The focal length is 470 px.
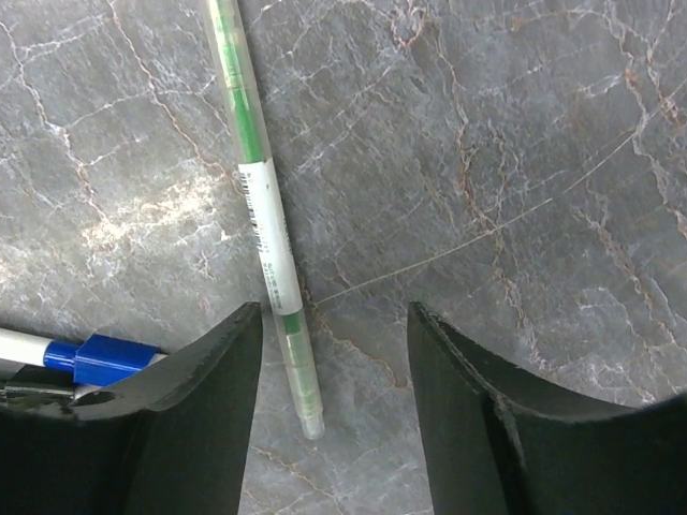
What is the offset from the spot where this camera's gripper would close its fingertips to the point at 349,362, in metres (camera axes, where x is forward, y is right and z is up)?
(0.016, 0.005, -0.020)

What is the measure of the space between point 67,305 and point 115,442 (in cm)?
12.1

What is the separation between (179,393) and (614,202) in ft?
0.46

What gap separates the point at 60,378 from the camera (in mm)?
154

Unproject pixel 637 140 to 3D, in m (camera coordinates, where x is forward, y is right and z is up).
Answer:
(0.140, 0.089, 0.035)

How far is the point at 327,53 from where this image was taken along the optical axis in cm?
12.7

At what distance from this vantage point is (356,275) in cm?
15.3

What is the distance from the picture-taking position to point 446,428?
98mm

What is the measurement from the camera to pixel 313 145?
0.448 ft

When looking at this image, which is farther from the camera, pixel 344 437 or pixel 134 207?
pixel 344 437

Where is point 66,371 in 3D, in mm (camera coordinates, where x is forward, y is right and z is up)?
(153, -93, -38)

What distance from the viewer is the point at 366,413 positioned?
0.574 ft

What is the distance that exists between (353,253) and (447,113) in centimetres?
5.1

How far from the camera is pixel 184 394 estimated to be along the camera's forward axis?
0.08m

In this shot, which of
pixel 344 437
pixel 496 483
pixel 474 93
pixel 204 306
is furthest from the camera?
pixel 344 437

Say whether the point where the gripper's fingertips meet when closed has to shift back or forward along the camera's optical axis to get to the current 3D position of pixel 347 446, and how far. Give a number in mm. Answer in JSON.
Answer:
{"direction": "forward", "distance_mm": 31}

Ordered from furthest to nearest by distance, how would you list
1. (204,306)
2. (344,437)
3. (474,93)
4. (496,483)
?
(344,437)
(204,306)
(474,93)
(496,483)

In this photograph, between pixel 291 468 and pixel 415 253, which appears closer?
pixel 415 253

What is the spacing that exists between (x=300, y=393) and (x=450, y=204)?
0.08m

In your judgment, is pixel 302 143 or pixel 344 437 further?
pixel 344 437

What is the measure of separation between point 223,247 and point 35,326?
7.2cm

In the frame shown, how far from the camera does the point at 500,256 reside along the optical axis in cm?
15.3

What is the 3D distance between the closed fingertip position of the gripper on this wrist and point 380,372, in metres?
0.04

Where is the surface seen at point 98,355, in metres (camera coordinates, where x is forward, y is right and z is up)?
(0.150, -0.080, -0.032)

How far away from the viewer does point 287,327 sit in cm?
14.8

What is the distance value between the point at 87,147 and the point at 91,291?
1.86 inches

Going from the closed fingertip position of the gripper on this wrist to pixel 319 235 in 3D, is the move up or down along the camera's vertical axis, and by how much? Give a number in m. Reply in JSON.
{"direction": "up", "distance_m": 0.024}
